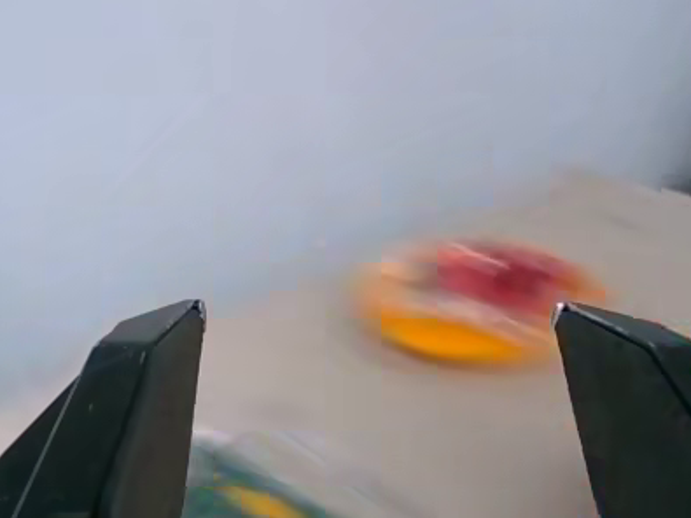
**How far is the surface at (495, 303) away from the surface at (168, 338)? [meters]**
I get 0.473 meters.

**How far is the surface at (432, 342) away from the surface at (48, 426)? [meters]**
I get 0.446 meters.

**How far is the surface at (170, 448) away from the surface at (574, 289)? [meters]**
I get 0.509 meters.

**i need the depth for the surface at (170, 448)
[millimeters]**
About 78 millimeters.

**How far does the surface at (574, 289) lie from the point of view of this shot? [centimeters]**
54.6 centimeters from the camera.

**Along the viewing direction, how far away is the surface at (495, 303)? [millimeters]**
About 534 millimeters from the camera.

